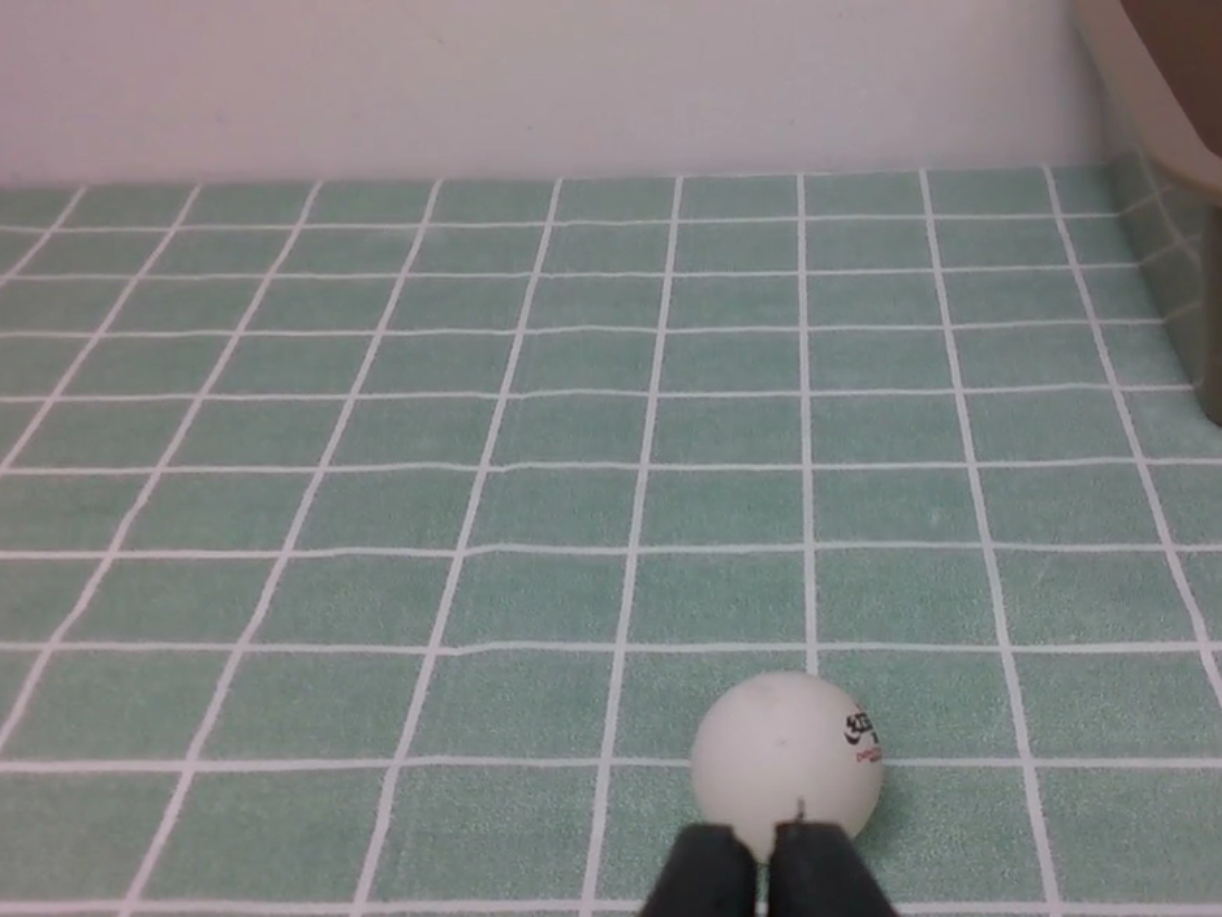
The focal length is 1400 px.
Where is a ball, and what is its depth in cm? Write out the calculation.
Location: (789, 743)
Edge pixels: (694, 788), (877, 733)
Size in the image = √((877 - 694)² + (788 - 733)²) = 191 px
Real size ≈ 3.8 cm
Distance from the camera = focal length × real size / size in the image = 1400 × 3.8 / 191 = 27.9 cm
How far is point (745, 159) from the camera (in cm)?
53.8
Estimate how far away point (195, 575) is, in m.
0.360
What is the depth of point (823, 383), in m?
0.422
